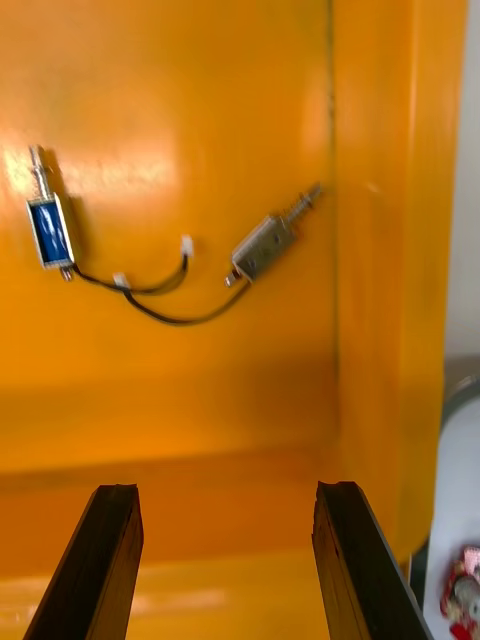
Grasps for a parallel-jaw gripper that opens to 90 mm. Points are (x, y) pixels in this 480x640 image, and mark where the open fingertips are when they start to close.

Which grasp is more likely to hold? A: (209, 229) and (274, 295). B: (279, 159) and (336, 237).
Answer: A

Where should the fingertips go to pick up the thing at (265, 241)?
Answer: [[241, 200], [256, 294]]

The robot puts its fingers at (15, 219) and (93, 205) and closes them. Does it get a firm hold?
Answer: Yes

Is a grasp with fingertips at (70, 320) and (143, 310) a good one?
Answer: No

